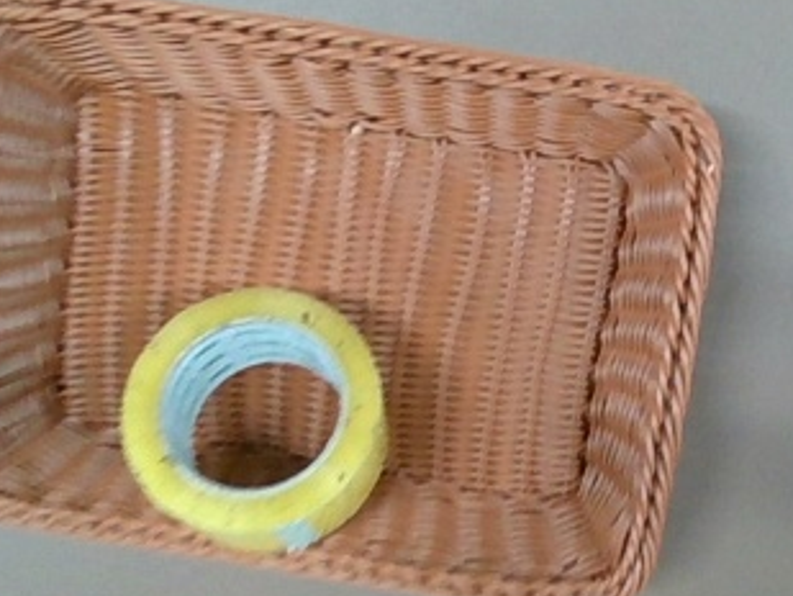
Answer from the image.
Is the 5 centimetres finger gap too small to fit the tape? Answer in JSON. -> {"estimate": true}
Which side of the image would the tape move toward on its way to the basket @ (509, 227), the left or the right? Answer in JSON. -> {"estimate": "right"}
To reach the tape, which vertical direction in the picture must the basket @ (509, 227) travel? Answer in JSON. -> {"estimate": "down"}
